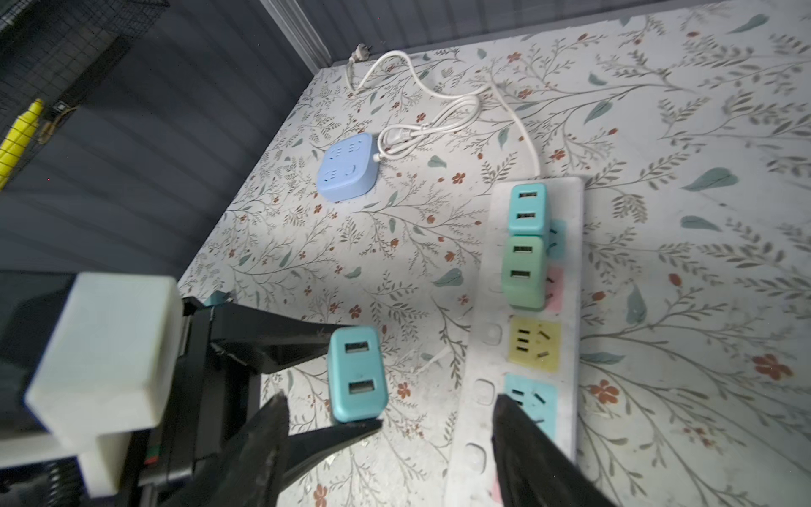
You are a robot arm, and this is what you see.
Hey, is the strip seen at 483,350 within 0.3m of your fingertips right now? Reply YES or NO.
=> YES
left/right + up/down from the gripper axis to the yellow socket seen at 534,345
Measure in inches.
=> Move the gripper 4.4in right and 2.8in down.
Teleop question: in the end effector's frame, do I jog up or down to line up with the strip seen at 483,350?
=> Move down.
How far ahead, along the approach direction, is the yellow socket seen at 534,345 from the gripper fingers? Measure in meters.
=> The yellow socket seen at 534,345: 0.098m.
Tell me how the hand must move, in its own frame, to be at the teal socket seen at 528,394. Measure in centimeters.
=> Move 10.1cm right, 9.3cm down and 7.5cm forward.
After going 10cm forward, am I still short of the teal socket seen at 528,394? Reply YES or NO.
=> NO
